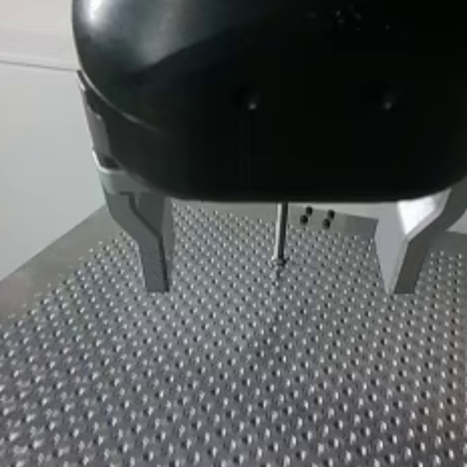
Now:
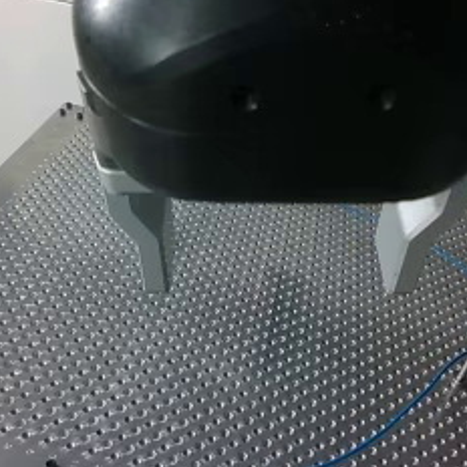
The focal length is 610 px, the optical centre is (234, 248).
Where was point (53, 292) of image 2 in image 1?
[57, 436]
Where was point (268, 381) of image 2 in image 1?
out of view
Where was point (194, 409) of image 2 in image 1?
out of view
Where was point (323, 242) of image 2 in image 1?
out of view
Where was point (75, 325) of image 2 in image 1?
out of view
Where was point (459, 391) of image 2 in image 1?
out of view
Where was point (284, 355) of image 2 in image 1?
out of view
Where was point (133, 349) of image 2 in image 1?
out of view
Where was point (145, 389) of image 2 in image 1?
out of view
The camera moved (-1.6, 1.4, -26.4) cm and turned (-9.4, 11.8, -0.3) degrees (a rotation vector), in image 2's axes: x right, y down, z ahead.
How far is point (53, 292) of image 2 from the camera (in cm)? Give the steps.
In image 1: (57, 436)
Lens distortion: small
With the camera's turn undone = (57, 436) rotated by (9.4, -11.8, 0.3) degrees = (-81, 340)
Parallax in x = -81 - 53 = -134 px
Pixels from centre = -81 - 234 = -315 px
Depth = (focal length * move right - pixels from centre * move ahead) / parallax = (610 * (-1.6) - (-315) * (-26.4)) / (-134) = (-976 - 8316) / (-134) = -9292 / (-134) = 69.3 cm
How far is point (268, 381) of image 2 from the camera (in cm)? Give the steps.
In image 1: out of view, so can't triangulate
Depth ~ 63.5 cm
